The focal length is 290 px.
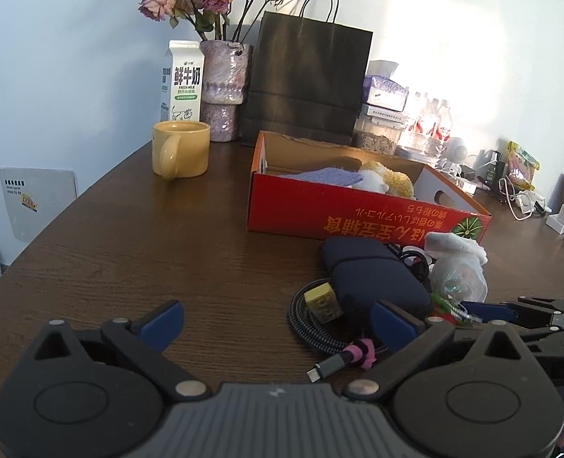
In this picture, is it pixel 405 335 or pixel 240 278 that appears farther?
pixel 240 278

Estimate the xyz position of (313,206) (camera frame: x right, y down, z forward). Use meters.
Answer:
(0.035, -0.024, 0.319)

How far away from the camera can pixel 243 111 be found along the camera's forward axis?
0.664 metres

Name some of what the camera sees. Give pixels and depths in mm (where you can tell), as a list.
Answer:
- coiled braided cable (311, 321)
- milk carton (182, 81): 533 mm
- blue cloth (327, 175): 393 mm
- navy pouch (370, 270): 224 mm
- yellow mug (181, 151): 416 mm
- red cardboard box (358, 211): 322 mm

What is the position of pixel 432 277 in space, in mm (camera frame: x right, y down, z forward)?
(150, 48, 264)

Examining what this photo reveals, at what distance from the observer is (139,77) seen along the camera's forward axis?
66.2 centimetres

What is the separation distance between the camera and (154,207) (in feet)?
1.162

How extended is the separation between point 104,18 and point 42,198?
2.142ft

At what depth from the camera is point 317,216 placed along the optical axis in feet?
1.066

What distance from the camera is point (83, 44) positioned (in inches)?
23.07

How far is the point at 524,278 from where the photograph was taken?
0.349 metres

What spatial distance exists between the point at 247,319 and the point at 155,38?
764 mm

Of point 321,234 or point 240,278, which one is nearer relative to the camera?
point 240,278

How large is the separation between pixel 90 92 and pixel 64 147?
0.207m

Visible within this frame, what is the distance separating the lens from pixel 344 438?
0.044 meters

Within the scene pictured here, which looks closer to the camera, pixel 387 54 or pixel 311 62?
pixel 311 62

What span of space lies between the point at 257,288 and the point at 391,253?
13.0cm

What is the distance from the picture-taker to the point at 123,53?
62.2cm
